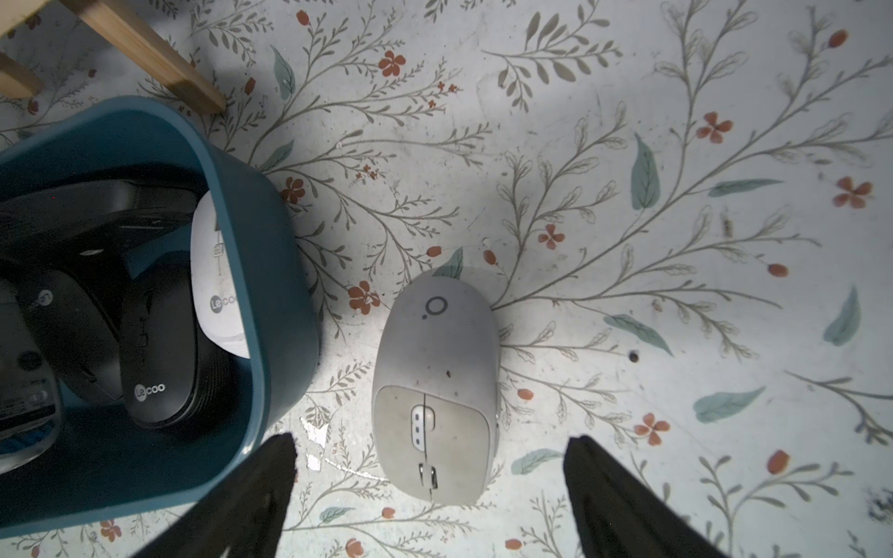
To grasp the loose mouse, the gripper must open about 6.0 centimetres.
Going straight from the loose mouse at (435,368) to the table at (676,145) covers 15.5 centimetres.
